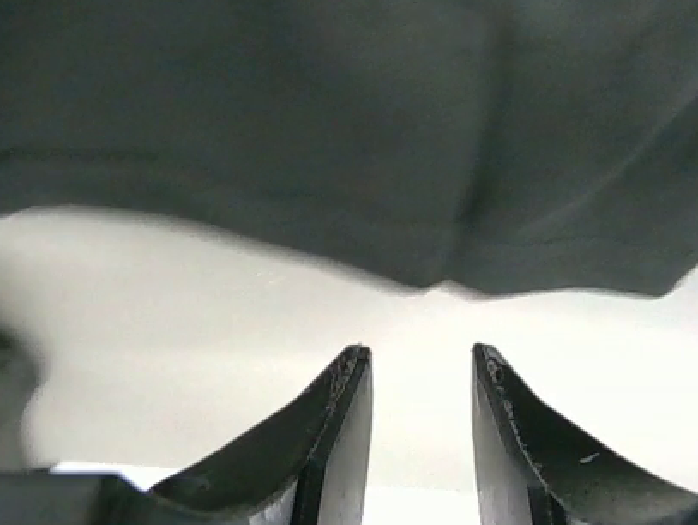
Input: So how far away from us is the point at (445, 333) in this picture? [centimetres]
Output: It's about 22.0 cm away.
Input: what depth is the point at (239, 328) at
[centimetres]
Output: I'd say 22.3 cm.
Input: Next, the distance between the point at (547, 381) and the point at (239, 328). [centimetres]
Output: Around 11.2 cm, point to point.
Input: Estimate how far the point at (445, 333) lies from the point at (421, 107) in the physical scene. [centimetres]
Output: Just about 9.8 cm.
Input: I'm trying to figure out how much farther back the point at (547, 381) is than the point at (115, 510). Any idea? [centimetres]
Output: I'd say 20.4 cm.
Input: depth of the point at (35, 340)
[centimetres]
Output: Close to 23.3 cm.
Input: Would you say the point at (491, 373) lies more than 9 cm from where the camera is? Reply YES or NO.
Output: YES
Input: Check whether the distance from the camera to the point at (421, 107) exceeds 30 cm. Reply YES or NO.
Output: NO
